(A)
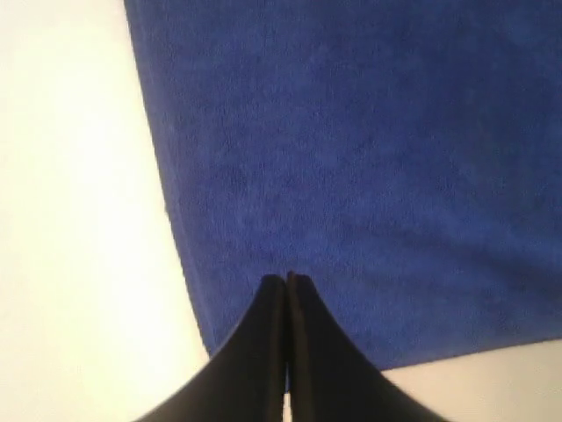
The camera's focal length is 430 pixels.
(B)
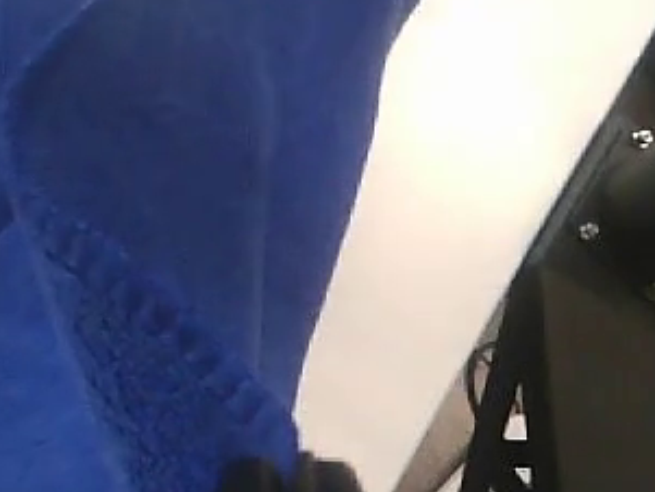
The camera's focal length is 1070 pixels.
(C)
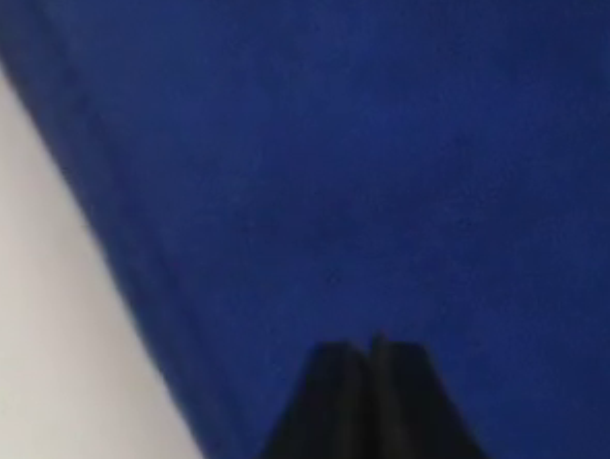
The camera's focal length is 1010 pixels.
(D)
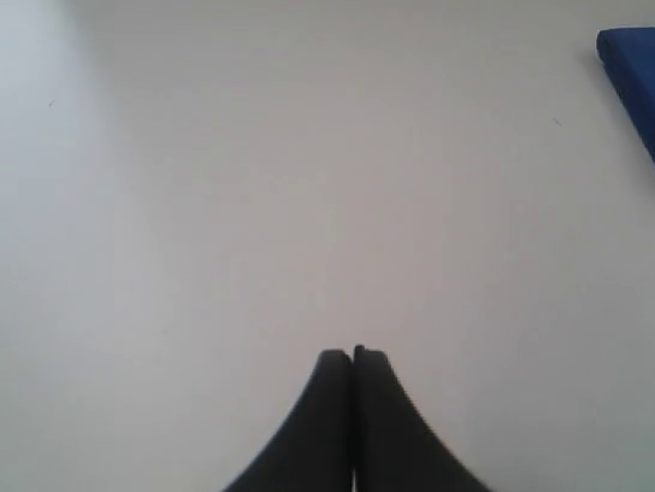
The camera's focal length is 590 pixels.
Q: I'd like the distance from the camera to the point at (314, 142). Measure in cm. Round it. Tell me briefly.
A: Maybe 39 cm.
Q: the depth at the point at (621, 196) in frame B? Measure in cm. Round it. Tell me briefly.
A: Around 57 cm.
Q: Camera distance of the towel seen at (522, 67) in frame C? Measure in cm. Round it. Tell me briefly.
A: Roughly 19 cm from the viewpoint.
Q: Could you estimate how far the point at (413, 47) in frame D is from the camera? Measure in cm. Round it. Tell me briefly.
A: 48 cm from the camera.
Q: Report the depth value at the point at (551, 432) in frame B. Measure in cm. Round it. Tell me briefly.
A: The camera is 53 cm from the point at (551, 432) in frame B.
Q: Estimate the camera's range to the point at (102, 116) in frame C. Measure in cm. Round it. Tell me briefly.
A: About 18 cm.
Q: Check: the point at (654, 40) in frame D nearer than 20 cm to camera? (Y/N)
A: N
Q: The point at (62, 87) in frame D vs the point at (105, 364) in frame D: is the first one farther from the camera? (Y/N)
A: Y
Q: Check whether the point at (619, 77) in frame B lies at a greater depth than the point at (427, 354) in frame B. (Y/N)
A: Y
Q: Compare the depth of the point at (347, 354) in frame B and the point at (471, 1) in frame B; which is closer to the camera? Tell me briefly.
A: Closer: the point at (347, 354) in frame B
